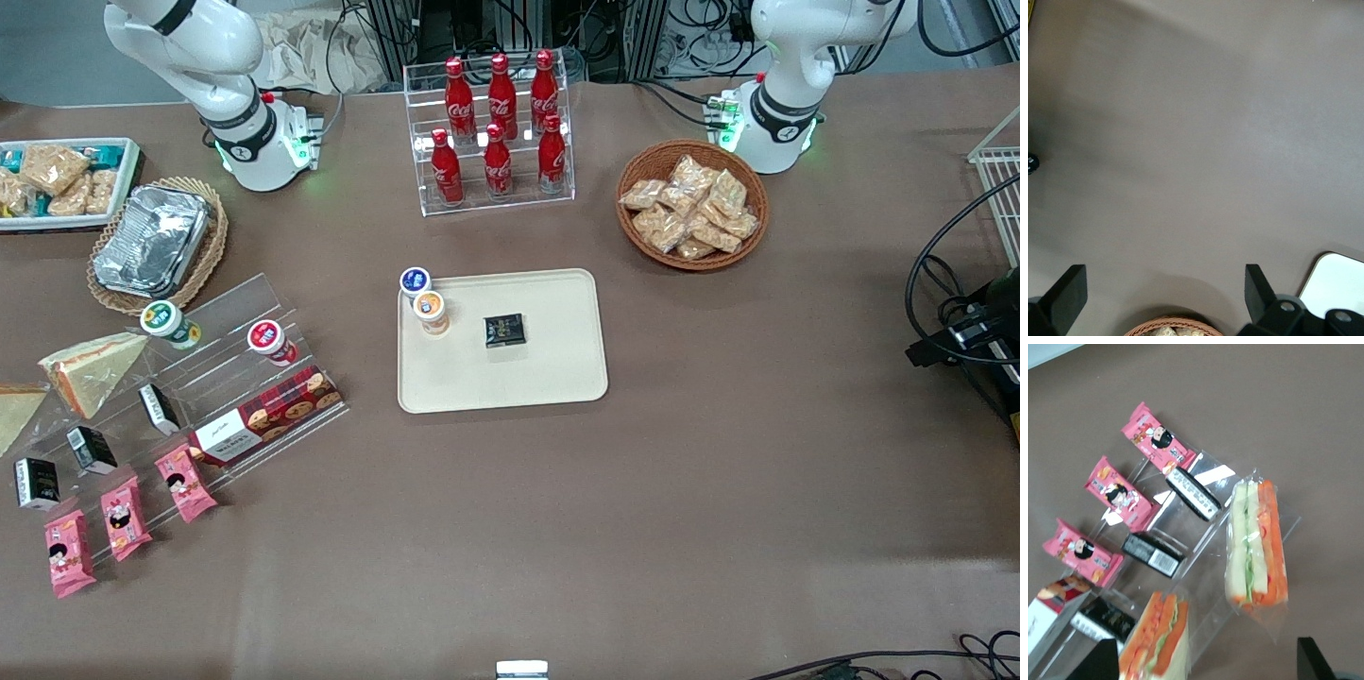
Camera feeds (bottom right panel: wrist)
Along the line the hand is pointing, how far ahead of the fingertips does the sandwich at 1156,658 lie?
0.119 metres
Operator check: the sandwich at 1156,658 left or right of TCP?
left
